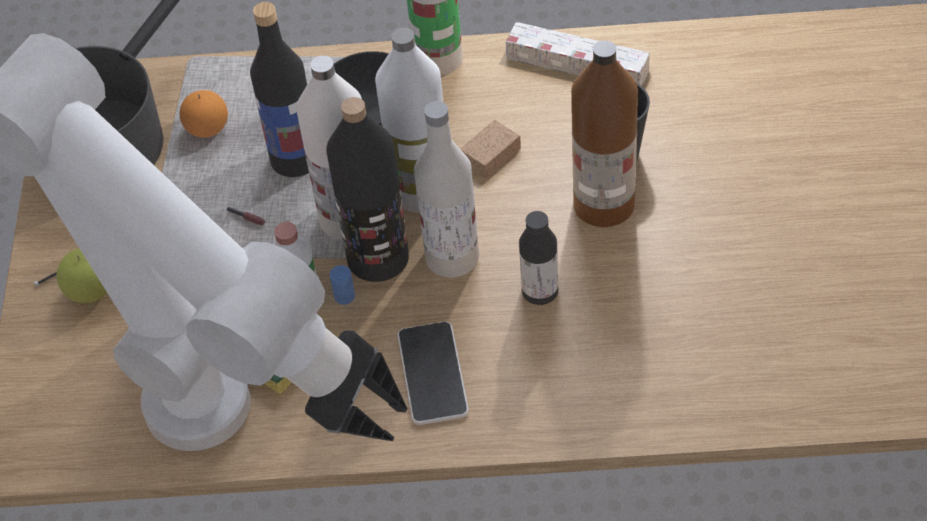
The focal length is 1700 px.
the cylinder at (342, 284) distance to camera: 2.3 meters
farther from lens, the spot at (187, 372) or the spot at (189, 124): The spot at (189, 124)
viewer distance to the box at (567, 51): 2.6 meters
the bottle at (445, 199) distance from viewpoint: 2.2 meters
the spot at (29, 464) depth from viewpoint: 2.2 meters
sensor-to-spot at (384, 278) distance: 2.4 meters
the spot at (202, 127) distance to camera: 2.5 meters
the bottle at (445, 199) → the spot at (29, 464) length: 0.6 meters
